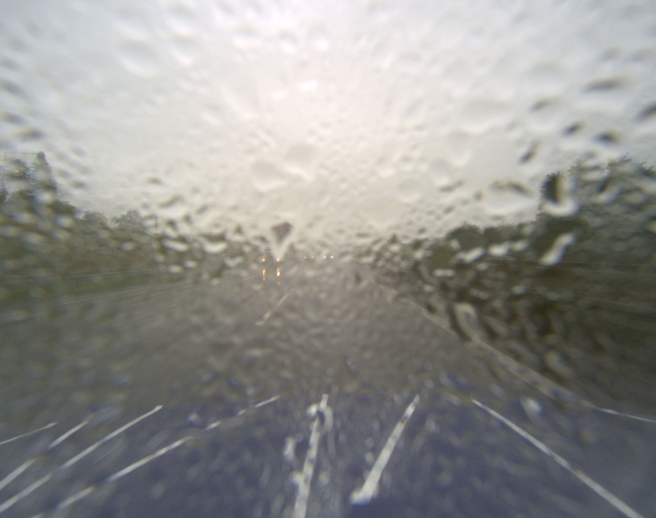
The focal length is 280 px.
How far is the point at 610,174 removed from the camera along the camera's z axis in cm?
3012

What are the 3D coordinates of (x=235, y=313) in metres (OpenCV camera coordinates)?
(-2.63, 1.54, 7.88)

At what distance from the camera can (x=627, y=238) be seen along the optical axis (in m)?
27.4

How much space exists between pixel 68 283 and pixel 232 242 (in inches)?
1713

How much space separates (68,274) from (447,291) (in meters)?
20.4

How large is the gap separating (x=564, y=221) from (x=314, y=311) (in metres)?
40.4

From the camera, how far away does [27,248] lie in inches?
620

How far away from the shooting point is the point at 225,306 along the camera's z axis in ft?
28.3

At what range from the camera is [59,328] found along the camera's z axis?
6603 mm

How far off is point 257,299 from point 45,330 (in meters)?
5.51

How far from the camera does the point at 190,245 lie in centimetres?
3753

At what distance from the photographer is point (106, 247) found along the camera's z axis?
22748 millimetres

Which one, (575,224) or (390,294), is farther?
(575,224)

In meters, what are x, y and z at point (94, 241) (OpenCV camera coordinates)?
(-18.51, -1.37, 21.86)

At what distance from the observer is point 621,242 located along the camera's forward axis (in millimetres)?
28413

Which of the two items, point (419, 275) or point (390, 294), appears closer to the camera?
point (390, 294)

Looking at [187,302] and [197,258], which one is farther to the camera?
[197,258]

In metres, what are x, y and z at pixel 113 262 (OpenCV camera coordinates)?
(-15.65, 0.24, 20.11)

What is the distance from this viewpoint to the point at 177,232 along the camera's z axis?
33.3 m

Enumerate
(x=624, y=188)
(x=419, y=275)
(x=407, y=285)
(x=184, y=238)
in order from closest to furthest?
(x=419, y=275)
(x=407, y=285)
(x=624, y=188)
(x=184, y=238)

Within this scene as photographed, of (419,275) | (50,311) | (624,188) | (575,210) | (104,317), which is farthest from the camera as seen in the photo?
(575,210)

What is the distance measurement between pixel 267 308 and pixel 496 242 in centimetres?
4916

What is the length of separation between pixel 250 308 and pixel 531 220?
45.4m
